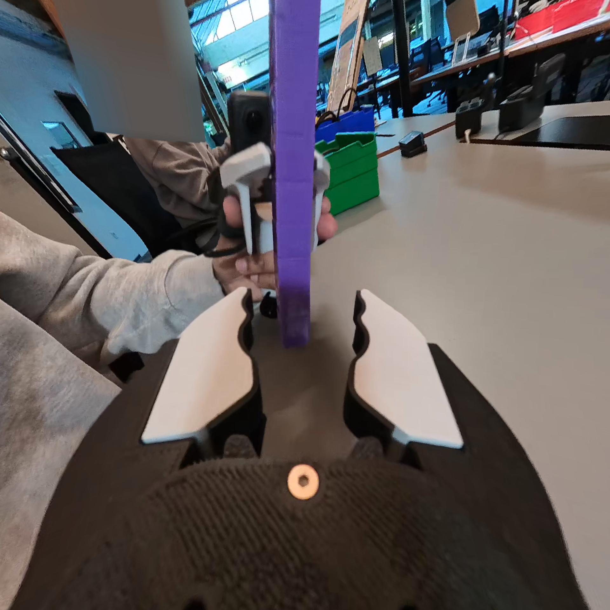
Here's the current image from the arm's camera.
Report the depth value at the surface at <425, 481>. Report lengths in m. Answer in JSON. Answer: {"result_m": 0.051}
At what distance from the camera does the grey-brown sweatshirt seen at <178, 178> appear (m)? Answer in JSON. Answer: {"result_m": 0.911}
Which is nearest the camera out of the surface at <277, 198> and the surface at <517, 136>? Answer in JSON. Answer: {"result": "surface at <277, 198>"}
